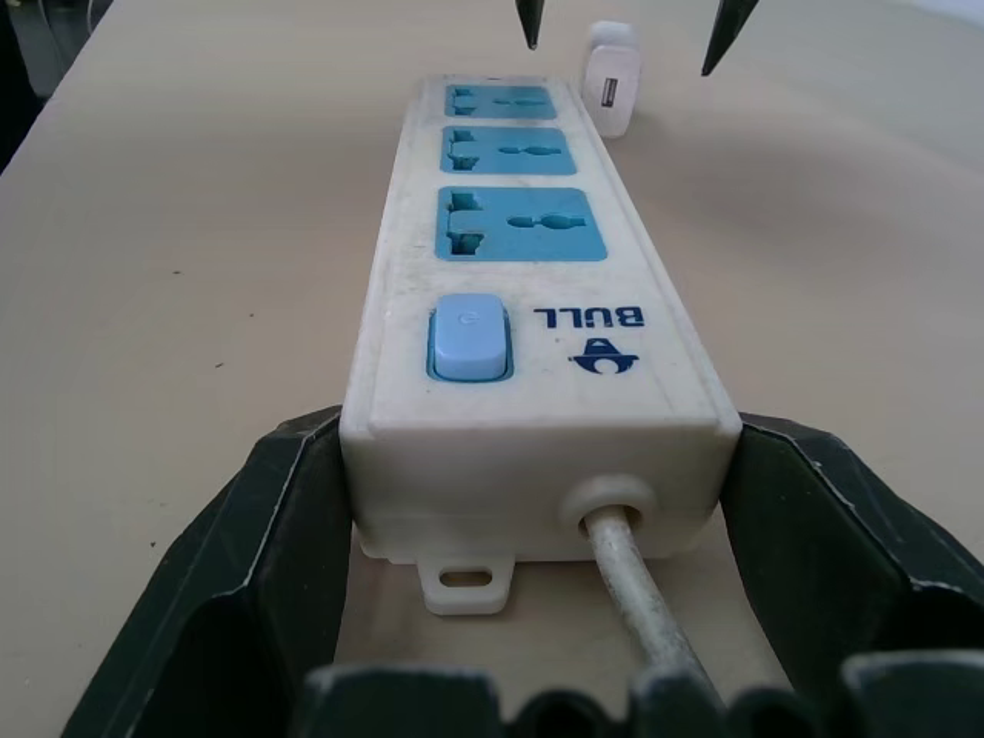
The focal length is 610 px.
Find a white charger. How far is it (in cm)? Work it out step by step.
Pixel: (612, 65)
Edges: (583, 75), (639, 84)
Span in the image = sqrt((639 - 583)^2 + (84 - 75)^2) = 57 px
Actual span: about 2.0 cm
Distance from the camera = focal length * actual span / span in the image = 610 * 2.0 / 57 = 21.4 cm
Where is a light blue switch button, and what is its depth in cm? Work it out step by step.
Pixel: (469, 322)
Edges: (432, 337), (506, 337)
Span in the image = 506 - 432 = 74 px
Actual span: about 1.0 cm
Distance from the camera = focal length * actual span / span in the image = 610 * 1.0 / 74 = 8.2 cm
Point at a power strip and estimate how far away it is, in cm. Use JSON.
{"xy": [534, 388], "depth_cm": 8.4}
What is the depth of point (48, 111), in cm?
21.9
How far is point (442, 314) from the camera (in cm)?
9.0
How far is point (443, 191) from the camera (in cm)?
12.9
